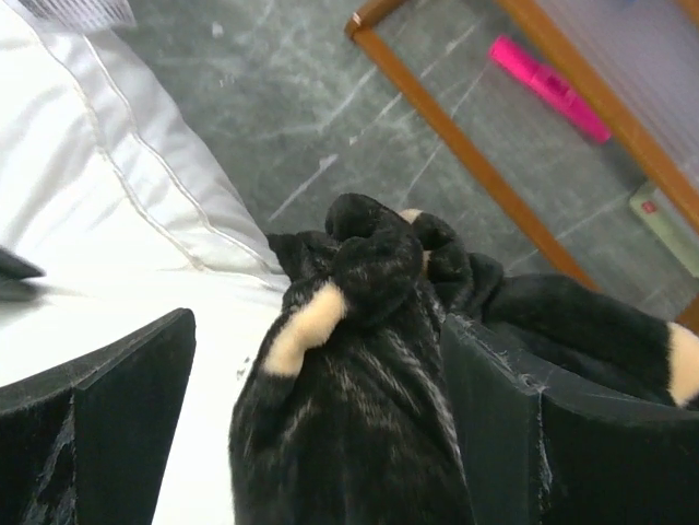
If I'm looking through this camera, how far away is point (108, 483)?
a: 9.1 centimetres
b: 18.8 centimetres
a: 9.1 centimetres
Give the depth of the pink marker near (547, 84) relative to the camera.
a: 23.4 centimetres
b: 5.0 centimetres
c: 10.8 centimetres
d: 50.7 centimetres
d: 50.7 centimetres
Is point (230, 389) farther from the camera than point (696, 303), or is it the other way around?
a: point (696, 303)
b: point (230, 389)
a: point (696, 303)
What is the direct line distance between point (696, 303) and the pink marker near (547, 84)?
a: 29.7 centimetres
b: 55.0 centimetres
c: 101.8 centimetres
a: 29.7 centimetres
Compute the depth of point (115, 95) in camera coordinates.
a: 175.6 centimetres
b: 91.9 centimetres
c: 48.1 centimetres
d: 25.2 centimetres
d: 25.2 centimetres
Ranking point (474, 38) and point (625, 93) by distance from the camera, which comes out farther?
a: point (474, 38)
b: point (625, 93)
a: point (474, 38)
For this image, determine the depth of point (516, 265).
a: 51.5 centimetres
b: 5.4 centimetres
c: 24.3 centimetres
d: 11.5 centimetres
a: 51.5 centimetres
